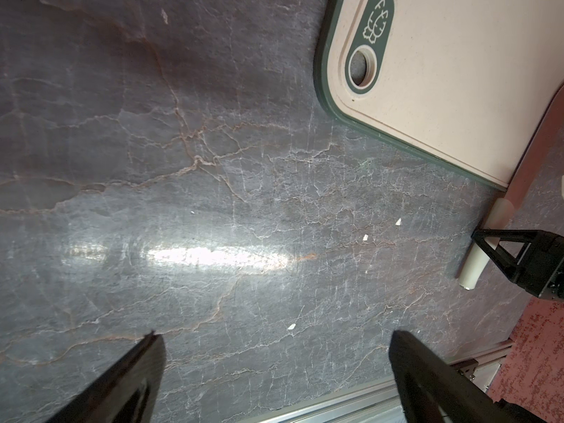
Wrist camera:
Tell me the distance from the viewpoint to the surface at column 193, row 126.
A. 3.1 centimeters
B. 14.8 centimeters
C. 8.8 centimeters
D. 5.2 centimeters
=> B
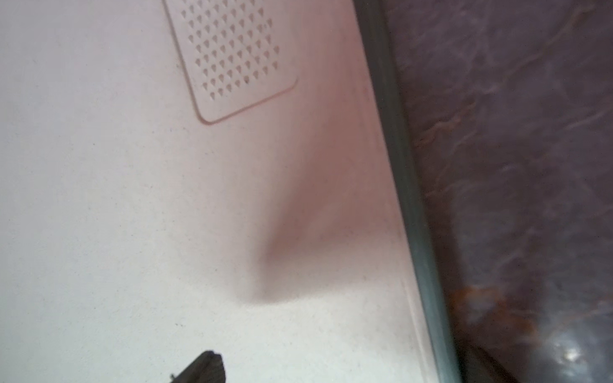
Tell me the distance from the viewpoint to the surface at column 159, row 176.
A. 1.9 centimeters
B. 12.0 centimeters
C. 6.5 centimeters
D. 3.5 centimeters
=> B
